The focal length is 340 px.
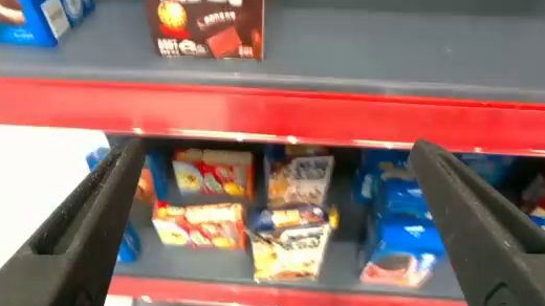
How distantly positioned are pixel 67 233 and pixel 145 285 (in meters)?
0.521

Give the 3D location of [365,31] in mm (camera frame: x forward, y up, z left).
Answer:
(311, 106, -81)

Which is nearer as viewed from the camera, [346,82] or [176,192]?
[346,82]

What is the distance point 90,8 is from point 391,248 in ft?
1.496

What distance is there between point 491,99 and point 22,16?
0.362m

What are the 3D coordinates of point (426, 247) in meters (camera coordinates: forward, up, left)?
(0.465, -0.128, -0.206)

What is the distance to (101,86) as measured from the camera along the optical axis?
0.816ft

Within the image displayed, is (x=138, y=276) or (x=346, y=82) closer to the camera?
(x=346, y=82)

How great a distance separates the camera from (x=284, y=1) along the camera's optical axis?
1.139ft

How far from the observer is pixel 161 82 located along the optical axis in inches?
9.92

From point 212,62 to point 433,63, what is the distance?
17.4 centimetres

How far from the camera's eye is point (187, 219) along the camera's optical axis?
1.704 feet

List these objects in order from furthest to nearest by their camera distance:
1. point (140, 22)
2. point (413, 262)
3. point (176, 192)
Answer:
point (176, 192)
point (413, 262)
point (140, 22)

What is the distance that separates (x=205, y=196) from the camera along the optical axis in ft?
2.098

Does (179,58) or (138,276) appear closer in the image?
(179,58)

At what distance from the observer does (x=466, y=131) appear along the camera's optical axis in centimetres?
26.4

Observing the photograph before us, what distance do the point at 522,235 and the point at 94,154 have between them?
1.992ft

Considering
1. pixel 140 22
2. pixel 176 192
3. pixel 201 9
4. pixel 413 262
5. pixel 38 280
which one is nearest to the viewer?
pixel 38 280

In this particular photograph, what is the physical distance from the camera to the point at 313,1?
34.9 centimetres

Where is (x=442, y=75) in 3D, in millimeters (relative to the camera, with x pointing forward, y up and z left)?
(269, 58, -129)

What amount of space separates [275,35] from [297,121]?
0.089 meters

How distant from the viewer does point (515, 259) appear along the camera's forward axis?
7.7 centimetres

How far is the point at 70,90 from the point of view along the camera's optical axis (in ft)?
0.816
